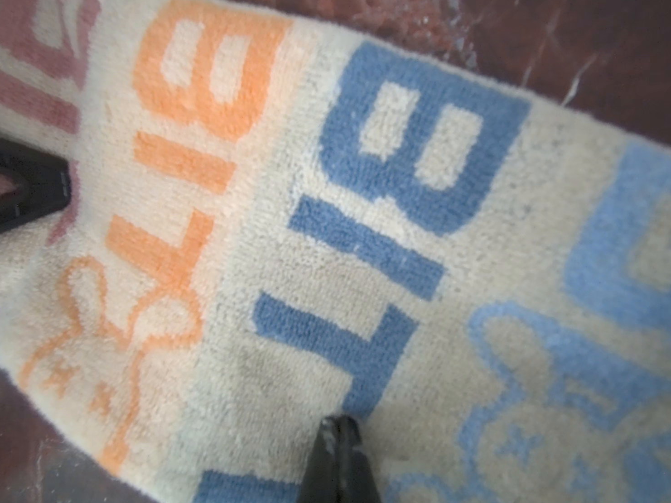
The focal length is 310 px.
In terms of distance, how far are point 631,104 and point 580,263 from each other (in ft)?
0.15

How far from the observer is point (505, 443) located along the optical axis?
3.20 inches

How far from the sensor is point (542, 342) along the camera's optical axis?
7.9 cm

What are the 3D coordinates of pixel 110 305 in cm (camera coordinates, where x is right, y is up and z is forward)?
(-7.6, -1.7, 10.2)

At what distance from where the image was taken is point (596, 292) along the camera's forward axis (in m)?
0.07

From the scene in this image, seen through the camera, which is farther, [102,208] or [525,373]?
[102,208]

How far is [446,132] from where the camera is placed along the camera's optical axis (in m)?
0.08

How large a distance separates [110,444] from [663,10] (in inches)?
7.55

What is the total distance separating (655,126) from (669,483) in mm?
84

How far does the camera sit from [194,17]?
3.52 inches

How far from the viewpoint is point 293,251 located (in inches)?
3.45

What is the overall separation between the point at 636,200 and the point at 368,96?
6.7 centimetres

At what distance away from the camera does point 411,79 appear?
0.255 ft

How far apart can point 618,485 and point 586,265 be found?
5.3cm

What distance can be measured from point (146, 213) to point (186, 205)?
0.62 inches

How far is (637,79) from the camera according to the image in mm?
83

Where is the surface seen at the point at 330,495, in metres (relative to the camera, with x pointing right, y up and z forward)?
(-0.001, -0.049, 0.064)

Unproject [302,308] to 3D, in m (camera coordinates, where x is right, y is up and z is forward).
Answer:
(-0.010, -0.015, 0.088)

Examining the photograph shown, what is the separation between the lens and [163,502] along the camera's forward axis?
0.291ft
